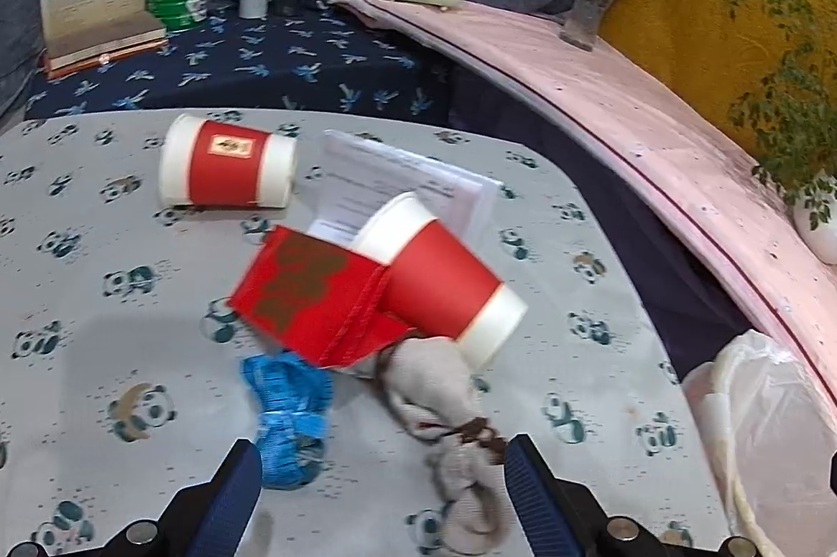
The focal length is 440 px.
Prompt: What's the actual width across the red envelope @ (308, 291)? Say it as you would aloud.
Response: Fifty-one millimetres.

